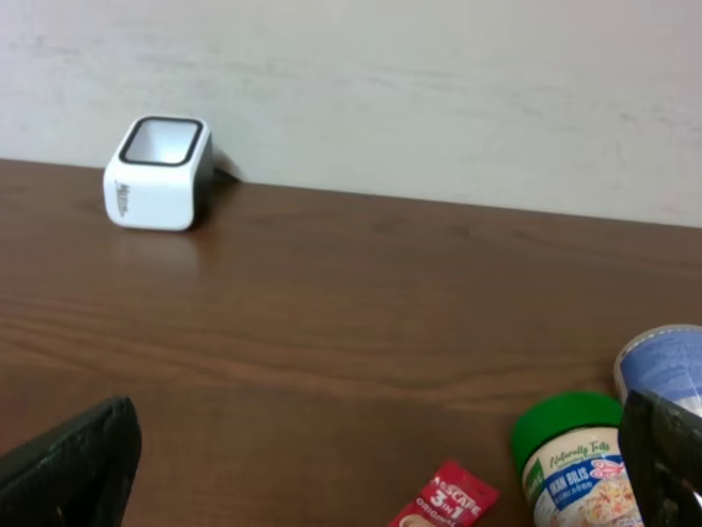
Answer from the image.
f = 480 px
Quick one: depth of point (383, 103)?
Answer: Approx. 557 mm.
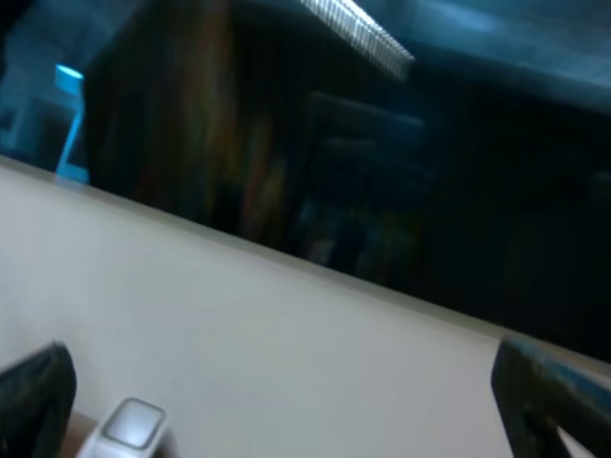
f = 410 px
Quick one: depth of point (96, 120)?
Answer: Approx. 745 mm.
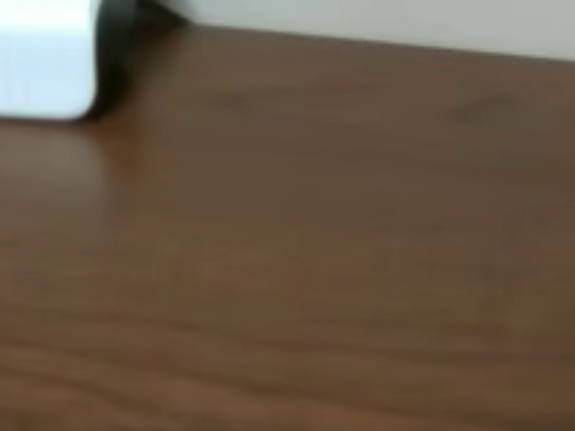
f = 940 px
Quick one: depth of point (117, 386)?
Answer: Approx. 351 mm.
